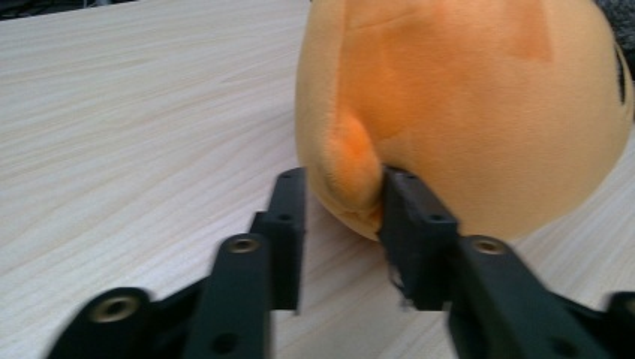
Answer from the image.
Say the depth of point <120, 103>.
Answer:
219 millimetres
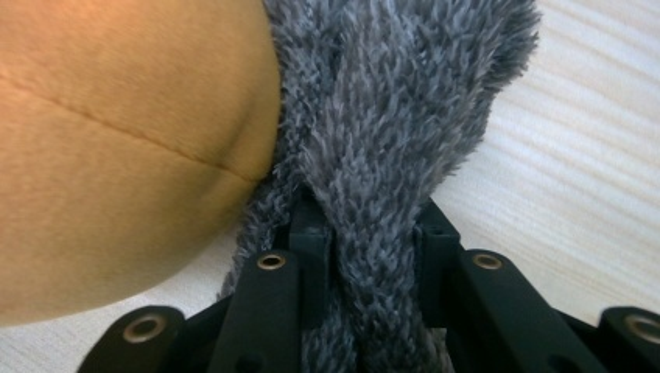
Say the depth of point <137, 168>.
Answer:
74 millimetres
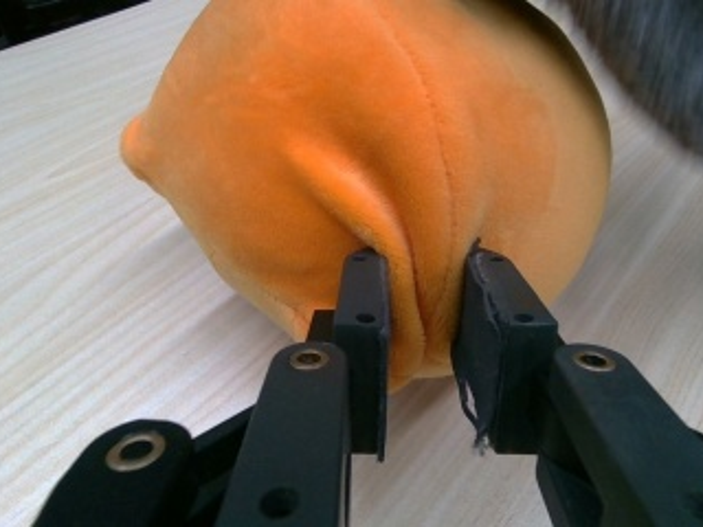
Say the depth of point <12, 356>.
Answer:
178 millimetres
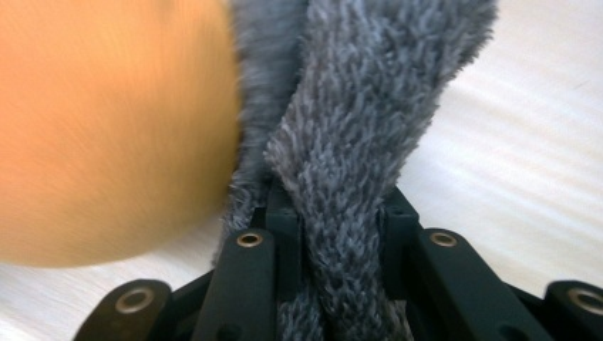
Say the depth of point <255, 125>.
Answer:
92 millimetres
